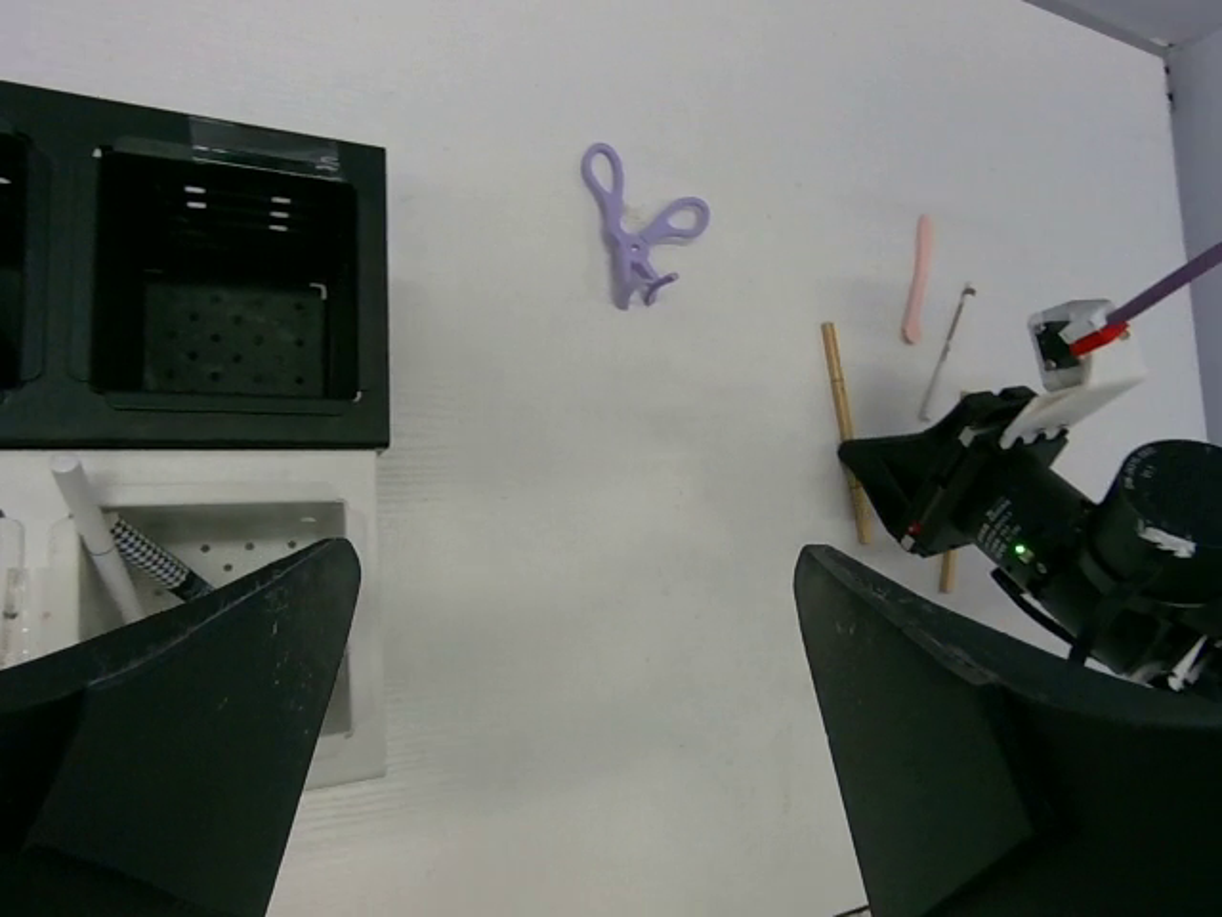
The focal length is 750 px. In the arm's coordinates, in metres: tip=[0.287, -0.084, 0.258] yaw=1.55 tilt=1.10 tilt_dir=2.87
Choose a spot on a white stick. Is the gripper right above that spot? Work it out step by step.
White stick: at (65, 467)
Going straight down, the gripper lands at: (373, 571)
Offset right in the image ≈ -0.107 m
Offset up in the image ≈ 0.026 m
Image right, in the arm's axes = (cos(yaw), sin(yaw)) = (cos(1.55), sin(1.55)) = (0.021, 1.000)
Image up, in the arm's axes = (-sin(yaw), cos(yaw)) = (-1.000, 0.021)
Move = offset right × image right + offset up × image up = -0.107 × (0.021, 1.000) + 0.026 × (-1.000, 0.021) = (-0.028, -0.106) m
New position = tip + move = (0.287, -0.084) + (-0.028, -0.106) = (0.259, -0.190) m
Distance to move = √((-0.028)² + (-0.106)²) = 0.110 m
Lined up (within 0.02 m)? 0.110 ≥ 0.02, so no
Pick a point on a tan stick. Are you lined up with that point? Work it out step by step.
Tan stick: at (829, 329)
Going straight down, the gripper lands at: (373, 571)
Offset right in the image ≈ 0.287 m
Offset up in the image ≈ 0.166 m
Image right, in the arm's axes = (cos(yaw), sin(yaw)) = (cos(1.55), sin(1.55)) = (0.021, 1.000)
Image up, in the arm's axes = (-sin(yaw), cos(yaw)) = (-1.000, 0.021)
Move = offset right × image right + offset up × image up = 0.287 × (0.021, 1.000) + 0.166 × (-1.000, 0.021) = (-0.160, 0.290) m
New position = tip + move = (0.287, -0.084) + (-0.160, 0.290) = (0.127, 0.206) m
Distance to move = √((-0.160)² + 0.290²) = 0.331 m
Lined up (within 0.02 m)? 0.331 ≥ 0.02, so no
